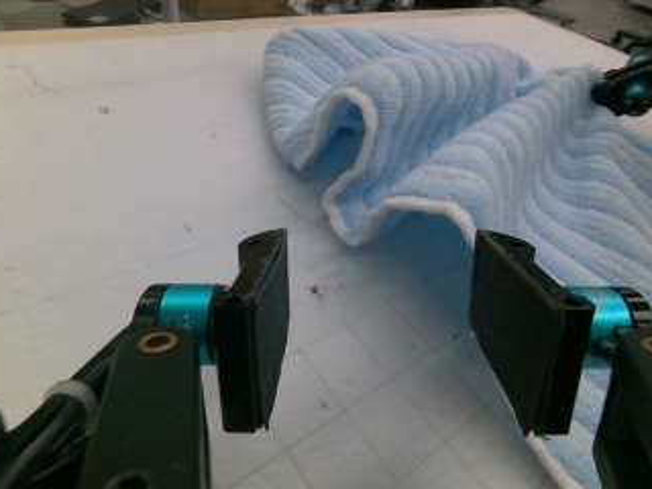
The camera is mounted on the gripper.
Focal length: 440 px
Operator: What's farther from the viewpoint: the spot at [86, 310] or the spot at [147, 210]?
Robot: The spot at [147, 210]
Operator: What's farther from the viewpoint: the spot at [263, 294] or the spot at [184, 245]?
Robot: The spot at [184, 245]
Operator: What's farther from the viewpoint: the spot at [483, 310] or the spot at [31, 392]?
Robot: The spot at [31, 392]
Operator: i need the depth for the spot at [318, 276]
Robot: Around 16.8 cm
Operator: Can you estimate how far the spot at [184, 245] is from the spot at [263, 294]?
Robot: Around 10.1 cm
Operator: How far are the spot at [86, 310] and the spot at [31, 392] from each other?
Robot: Around 2.9 cm
